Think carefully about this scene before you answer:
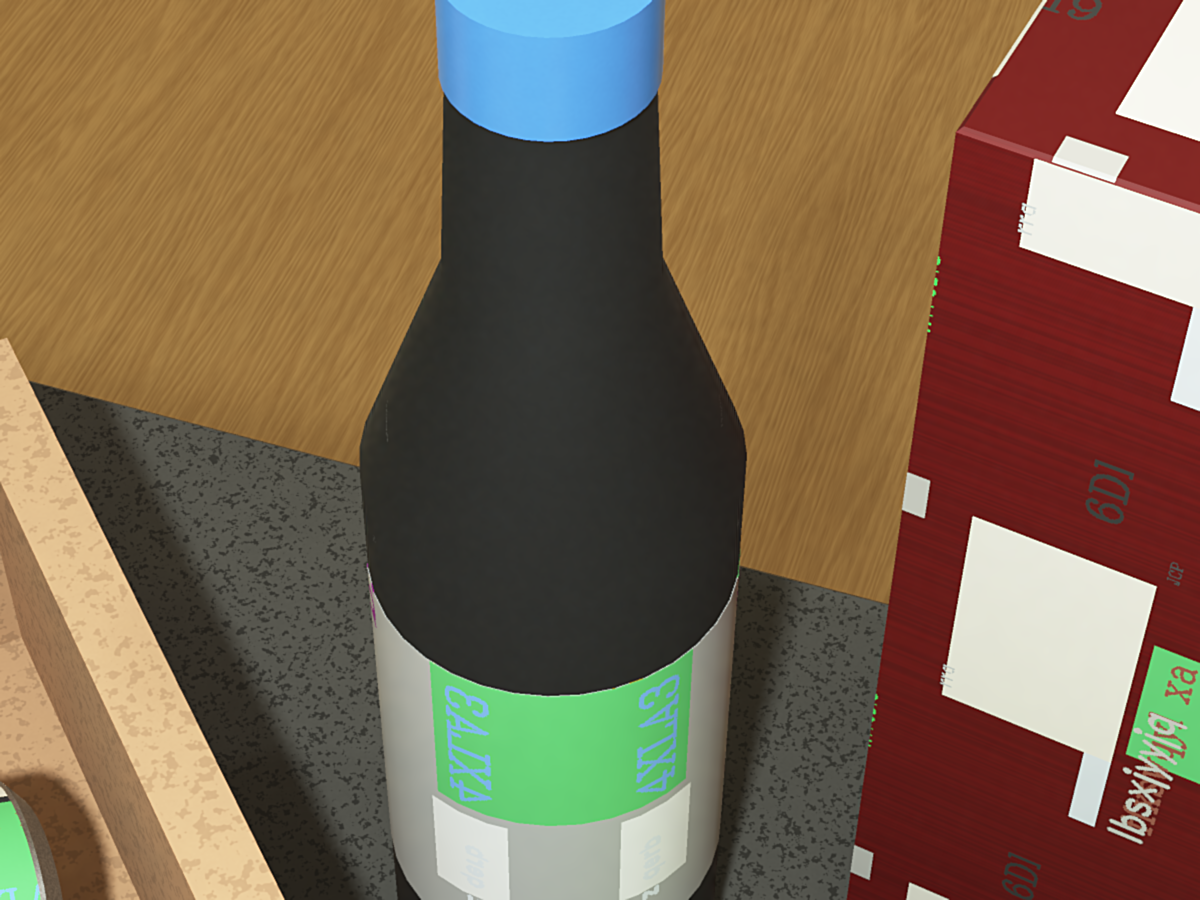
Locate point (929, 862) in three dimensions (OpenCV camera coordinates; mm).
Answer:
(62, 77, 491)

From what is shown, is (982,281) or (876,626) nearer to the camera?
(982,281)

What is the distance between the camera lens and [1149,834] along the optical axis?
0.453 metres

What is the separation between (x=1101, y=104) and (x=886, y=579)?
1.415 m

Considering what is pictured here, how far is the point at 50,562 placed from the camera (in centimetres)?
47.3

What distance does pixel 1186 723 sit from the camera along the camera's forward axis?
42.9cm

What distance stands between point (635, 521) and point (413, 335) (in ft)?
0.140

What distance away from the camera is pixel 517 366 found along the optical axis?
369 millimetres

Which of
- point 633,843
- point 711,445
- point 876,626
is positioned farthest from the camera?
point 876,626

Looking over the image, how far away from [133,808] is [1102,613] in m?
0.173

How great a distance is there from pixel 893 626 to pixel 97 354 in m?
1.523

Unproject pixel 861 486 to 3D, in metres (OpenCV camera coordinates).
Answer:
(0.182, 0.025, 1.831)

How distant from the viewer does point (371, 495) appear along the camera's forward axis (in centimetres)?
39.8

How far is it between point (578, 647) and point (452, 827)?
59mm

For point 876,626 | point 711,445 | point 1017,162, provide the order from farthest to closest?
point 876,626, point 711,445, point 1017,162

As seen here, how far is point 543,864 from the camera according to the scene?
438mm

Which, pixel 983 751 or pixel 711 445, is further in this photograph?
pixel 983 751

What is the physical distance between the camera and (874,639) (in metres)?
0.558

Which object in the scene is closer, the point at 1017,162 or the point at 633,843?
the point at 1017,162

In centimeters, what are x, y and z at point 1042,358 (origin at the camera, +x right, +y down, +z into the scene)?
(6.6, -1.4, 38.9)

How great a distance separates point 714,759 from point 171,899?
0.098m

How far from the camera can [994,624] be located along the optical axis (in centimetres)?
43.6

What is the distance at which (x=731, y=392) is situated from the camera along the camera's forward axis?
189.0 cm
